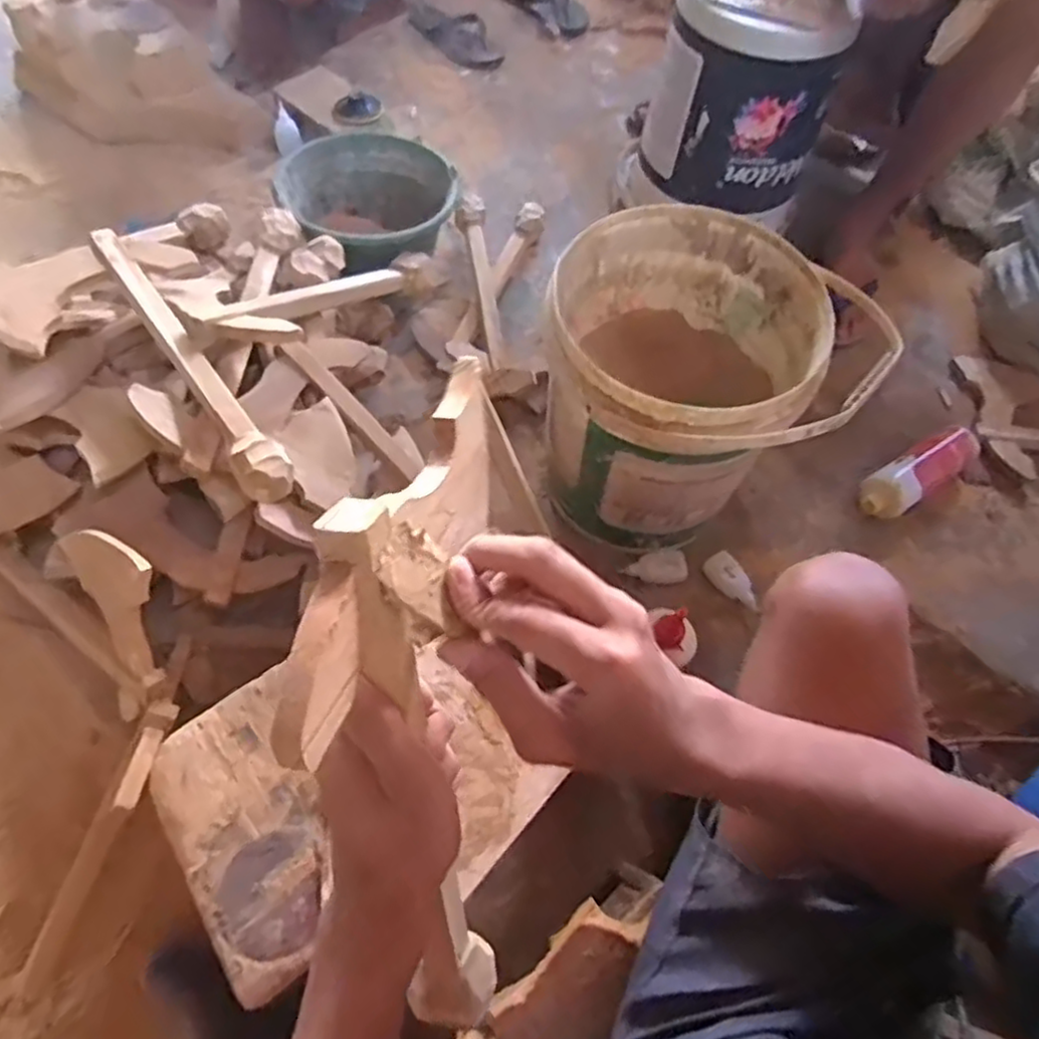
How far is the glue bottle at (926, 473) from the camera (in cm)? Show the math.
Edge pixels: (862, 510), (977, 437)
True size ≈ 19.4 cm
Size in pixels = √((977 - 862)² + (510 - 437)²) = 136 px
Focal length ≈ 710 px
Depth = focal length × true size / size in pixels = 710 × 19.4 / 136 = 101.3 cm
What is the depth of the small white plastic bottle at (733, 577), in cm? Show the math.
Edge pixels: (706, 559), (757, 610)
True size ≈ 9.6 cm
Size in pixels = √((757 - 706)² + (610 - 559)²) = 72 px
Depth = focal length × true size / size in pixels = 710 × 9.6 / 72 = 94.7 cm
